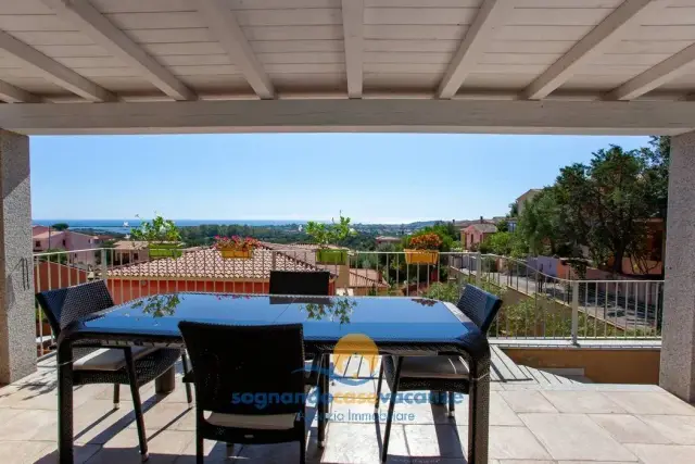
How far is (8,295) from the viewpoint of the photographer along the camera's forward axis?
3.09 meters

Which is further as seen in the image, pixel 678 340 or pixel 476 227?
pixel 476 227

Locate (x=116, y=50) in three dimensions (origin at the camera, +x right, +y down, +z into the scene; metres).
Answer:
(-1.18, -0.92, 2.03)

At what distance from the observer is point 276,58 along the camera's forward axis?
2.30 m

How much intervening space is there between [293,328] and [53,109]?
275cm

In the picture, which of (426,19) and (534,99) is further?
(534,99)

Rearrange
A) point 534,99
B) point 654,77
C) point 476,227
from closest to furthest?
point 654,77 → point 534,99 → point 476,227

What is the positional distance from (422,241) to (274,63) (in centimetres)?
311

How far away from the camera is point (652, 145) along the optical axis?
1505 centimetres

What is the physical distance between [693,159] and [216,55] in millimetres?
3456

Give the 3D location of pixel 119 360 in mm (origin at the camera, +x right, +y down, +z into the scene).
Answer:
(-1295, 729, 2268)

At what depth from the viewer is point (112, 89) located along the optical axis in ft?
9.52

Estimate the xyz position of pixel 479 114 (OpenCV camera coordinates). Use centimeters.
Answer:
(96, -85, 290)

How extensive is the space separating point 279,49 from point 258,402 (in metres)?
1.79

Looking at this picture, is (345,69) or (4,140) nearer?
(345,69)

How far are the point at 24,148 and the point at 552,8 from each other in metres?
3.81

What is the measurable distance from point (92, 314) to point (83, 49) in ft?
4.77

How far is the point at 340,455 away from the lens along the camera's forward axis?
221 centimetres

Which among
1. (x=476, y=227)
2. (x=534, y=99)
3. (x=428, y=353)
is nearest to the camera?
(x=428, y=353)

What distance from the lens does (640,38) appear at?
2.01 metres

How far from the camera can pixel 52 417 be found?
2582 millimetres

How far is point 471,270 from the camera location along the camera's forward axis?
478cm

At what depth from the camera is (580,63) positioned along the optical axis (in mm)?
2170
